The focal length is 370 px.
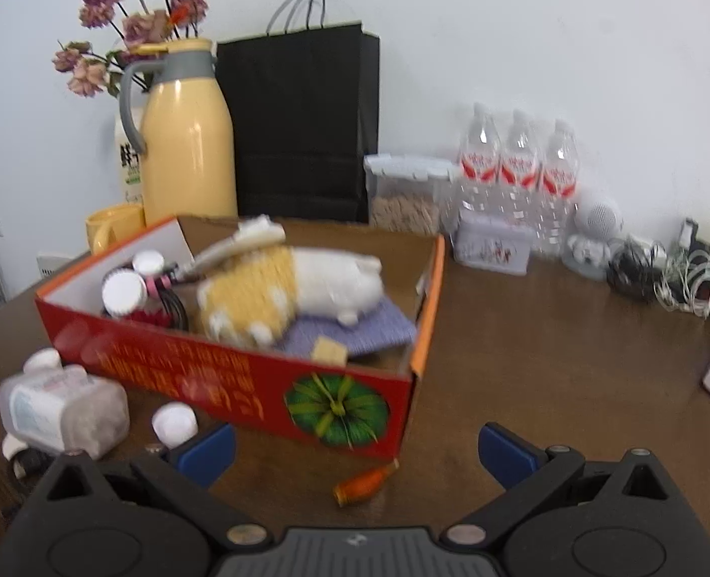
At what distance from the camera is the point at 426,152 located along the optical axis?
1.901 ft

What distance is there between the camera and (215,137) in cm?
44.1

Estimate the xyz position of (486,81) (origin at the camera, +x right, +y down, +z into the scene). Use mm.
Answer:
(202, -332, 499)

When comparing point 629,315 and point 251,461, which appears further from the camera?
point 629,315

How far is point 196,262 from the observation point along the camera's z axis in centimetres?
25.9

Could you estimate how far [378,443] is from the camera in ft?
0.647

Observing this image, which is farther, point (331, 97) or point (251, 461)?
point (331, 97)

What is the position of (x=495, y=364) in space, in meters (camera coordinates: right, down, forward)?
(0.120, 0.063, 0.298)

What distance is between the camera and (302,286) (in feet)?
0.858

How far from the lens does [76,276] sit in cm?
28.8

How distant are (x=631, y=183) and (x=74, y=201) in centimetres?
131.5

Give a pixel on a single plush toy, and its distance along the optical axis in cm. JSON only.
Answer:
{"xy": [288, 288], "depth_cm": 25.2}

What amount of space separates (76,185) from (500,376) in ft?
3.667

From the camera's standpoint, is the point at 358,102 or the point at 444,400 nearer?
the point at 444,400

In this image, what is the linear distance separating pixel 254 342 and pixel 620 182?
0.610 m

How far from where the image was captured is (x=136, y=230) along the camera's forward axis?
1.543 feet

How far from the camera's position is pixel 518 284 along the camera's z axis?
17.75 inches

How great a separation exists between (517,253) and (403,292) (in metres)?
0.190
